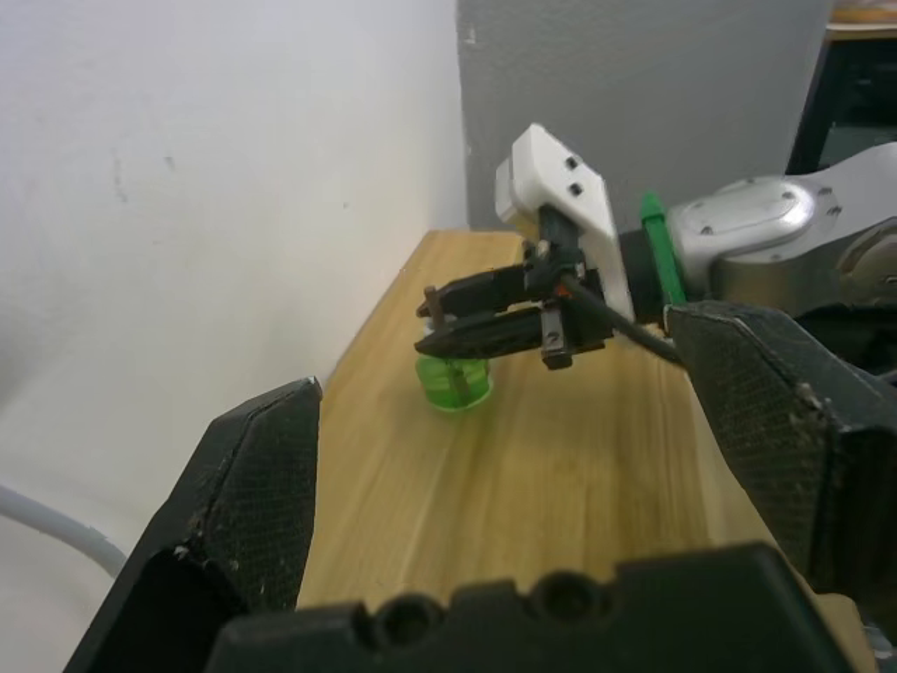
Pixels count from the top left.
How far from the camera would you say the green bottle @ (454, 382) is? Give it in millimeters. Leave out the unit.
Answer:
324
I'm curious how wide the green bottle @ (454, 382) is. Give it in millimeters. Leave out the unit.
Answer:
43
